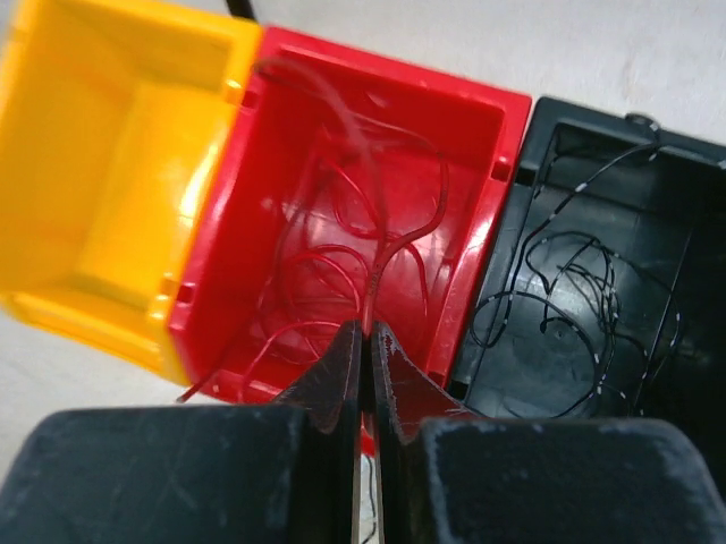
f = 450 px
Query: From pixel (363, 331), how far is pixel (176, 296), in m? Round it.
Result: About 0.10 m.
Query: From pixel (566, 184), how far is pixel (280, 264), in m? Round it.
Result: About 0.16 m.
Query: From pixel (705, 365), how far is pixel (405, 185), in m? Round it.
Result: About 0.17 m.
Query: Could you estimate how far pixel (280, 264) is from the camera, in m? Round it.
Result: About 0.27 m.
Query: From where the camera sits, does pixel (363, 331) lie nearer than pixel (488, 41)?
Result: Yep.
